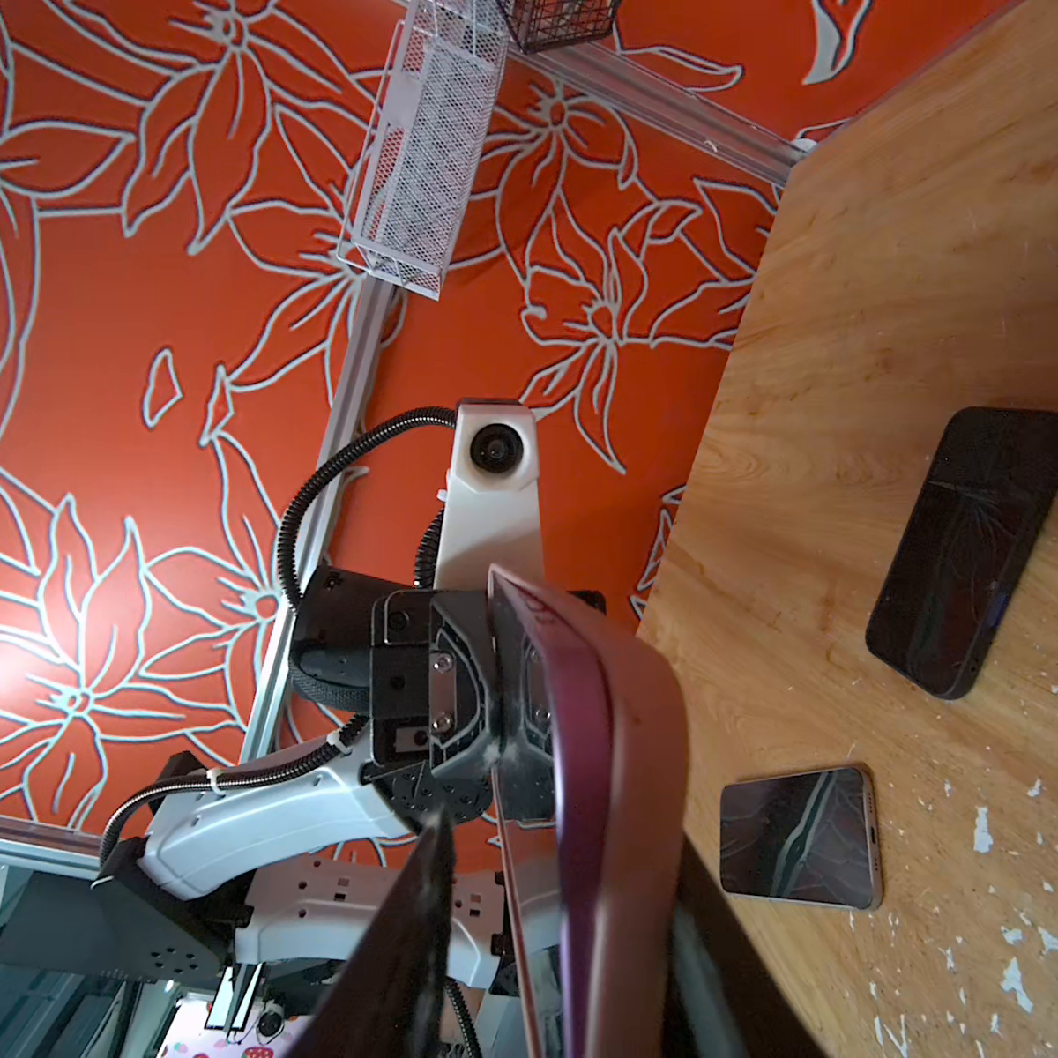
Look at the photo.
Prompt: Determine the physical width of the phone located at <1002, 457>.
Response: Approximately 6.9 cm.

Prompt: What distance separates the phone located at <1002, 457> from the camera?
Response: Approximately 31.8 cm.

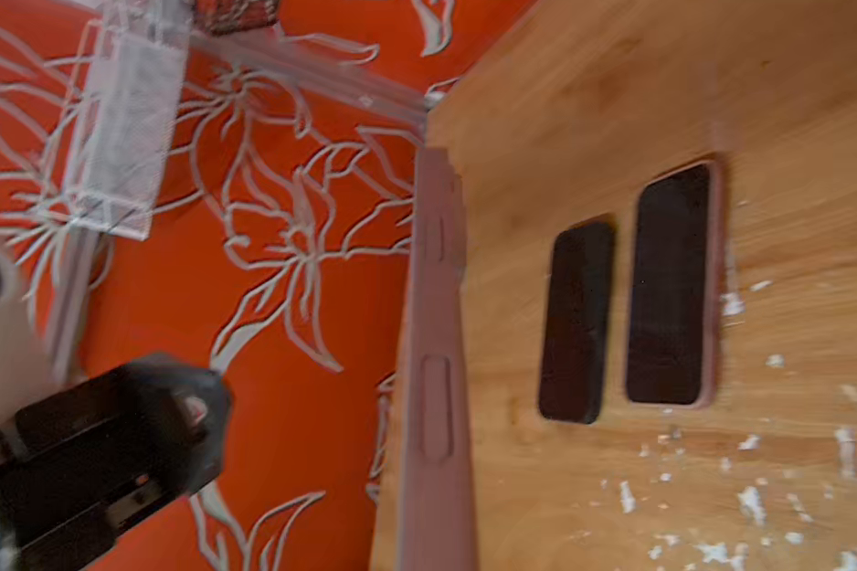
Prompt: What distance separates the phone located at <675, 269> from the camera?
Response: Approximately 40.3 cm.

